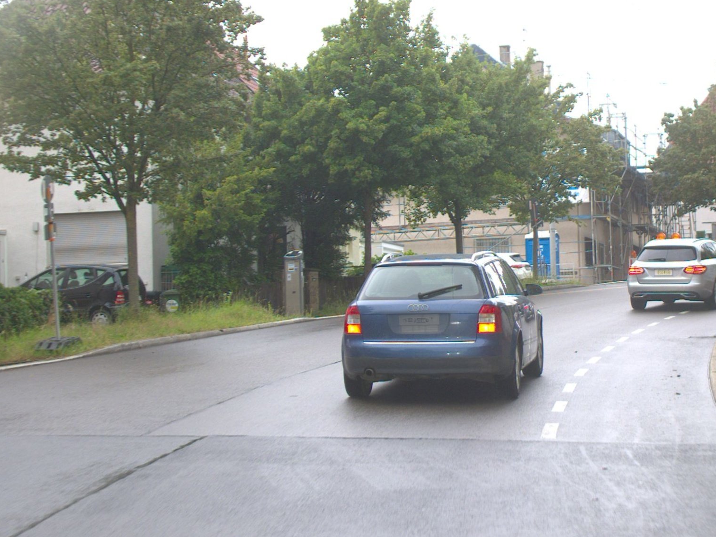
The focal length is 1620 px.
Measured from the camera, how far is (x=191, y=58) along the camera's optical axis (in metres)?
29.6

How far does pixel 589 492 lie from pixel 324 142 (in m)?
29.3

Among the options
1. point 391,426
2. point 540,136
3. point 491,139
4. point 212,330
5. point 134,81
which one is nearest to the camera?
point 391,426

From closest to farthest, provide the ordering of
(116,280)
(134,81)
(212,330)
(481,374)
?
(481,374) < (134,81) < (212,330) < (116,280)

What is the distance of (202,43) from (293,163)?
10.3 meters

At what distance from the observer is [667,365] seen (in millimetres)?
19562

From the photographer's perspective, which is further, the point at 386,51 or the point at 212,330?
the point at 386,51

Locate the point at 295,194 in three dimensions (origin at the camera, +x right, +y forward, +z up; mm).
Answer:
(-1564, 40632, 1844)

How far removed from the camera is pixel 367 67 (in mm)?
39730

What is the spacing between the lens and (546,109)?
48.1 meters

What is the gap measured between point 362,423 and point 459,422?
1244mm

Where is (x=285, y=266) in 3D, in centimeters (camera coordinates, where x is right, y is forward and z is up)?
(-195, 4361, 4)

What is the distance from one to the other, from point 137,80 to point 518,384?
43.0ft

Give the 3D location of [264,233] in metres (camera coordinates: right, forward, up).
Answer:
(-2.34, 40.39, 0.87)

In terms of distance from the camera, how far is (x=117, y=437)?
12929 millimetres

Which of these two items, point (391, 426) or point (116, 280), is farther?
point (116, 280)

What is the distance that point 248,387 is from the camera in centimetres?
1732

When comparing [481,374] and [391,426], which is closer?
[391,426]

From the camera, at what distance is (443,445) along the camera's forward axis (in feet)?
39.6

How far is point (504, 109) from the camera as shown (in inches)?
1827

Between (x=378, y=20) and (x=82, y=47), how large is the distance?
48.1ft

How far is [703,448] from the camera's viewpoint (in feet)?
39.2

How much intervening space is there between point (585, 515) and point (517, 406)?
6.15 metres
